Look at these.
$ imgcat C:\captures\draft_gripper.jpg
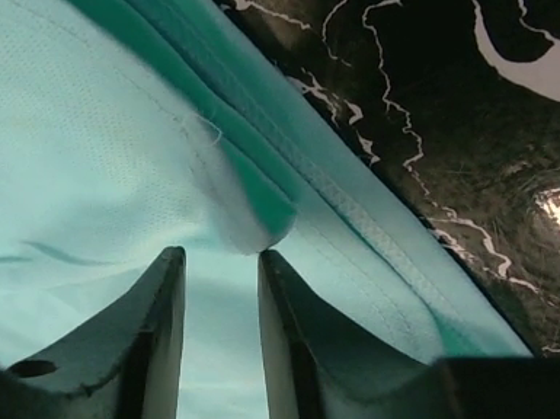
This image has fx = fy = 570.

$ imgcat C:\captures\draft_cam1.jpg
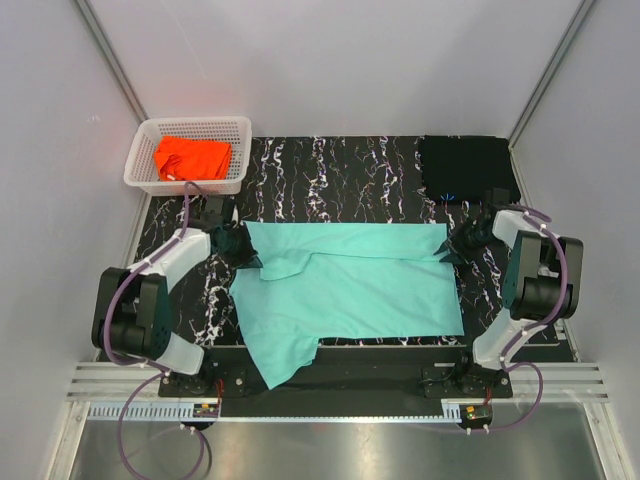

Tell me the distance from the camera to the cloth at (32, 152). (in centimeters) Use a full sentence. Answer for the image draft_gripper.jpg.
In camera coordinates, the cloth at (32, 152) has a depth of 15.3 centimetres.
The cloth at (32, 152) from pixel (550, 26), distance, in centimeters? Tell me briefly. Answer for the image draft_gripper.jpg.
The cloth at (32, 152) and pixel (550, 26) are 12.8 centimetres apart.
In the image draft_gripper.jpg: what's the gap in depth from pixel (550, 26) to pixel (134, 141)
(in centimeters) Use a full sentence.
Behind pixel (550, 26), at a greater camera distance, sits pixel (134, 141), by 4.2 centimetres.
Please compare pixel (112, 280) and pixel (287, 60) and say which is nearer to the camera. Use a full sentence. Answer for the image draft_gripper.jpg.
Between pixel (112, 280) and pixel (287, 60), the one that comes first in depth is pixel (287, 60).
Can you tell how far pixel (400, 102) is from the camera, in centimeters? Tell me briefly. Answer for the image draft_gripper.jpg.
Pixel (400, 102) lies at roughly 11.6 centimetres from the camera.
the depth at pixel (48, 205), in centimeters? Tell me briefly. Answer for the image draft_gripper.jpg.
In camera coordinates, pixel (48, 205) has a depth of 18.3 centimetres.
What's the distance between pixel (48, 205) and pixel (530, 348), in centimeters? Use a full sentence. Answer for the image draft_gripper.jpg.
In the real scene, pixel (48, 205) and pixel (530, 348) are separated by 15.1 centimetres, point to point.
